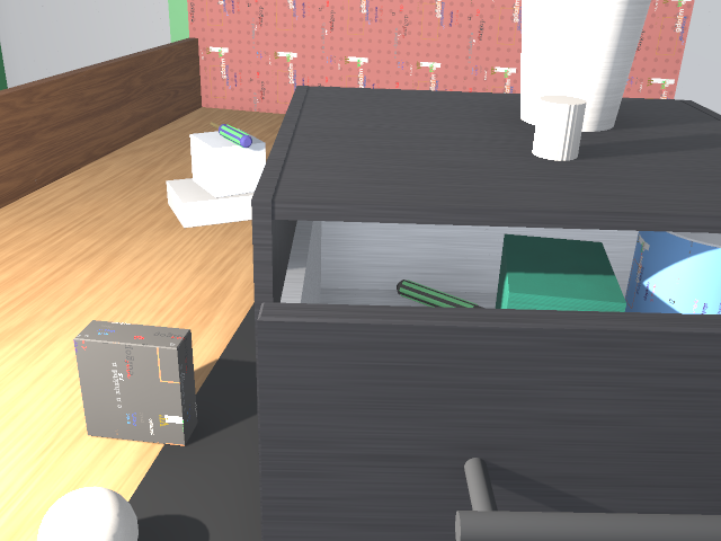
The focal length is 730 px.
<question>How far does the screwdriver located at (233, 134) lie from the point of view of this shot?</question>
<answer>Roughly 97.6 centimeters from the viewpoint.</answer>
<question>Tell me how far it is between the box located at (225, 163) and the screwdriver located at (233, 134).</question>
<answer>approx 4.0 centimeters</answer>
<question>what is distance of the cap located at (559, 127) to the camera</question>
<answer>That's 36.9 centimeters.</answer>
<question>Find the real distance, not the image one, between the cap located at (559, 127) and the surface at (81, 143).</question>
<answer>My estimate is 101.0 centimeters.</answer>
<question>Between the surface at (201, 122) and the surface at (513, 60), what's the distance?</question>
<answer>Around 65.2 centimeters, point to point.</answer>
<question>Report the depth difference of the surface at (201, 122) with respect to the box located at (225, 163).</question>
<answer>54.5 centimeters, approximately.</answer>
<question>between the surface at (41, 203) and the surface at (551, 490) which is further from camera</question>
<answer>I'd go with the surface at (41, 203).</answer>
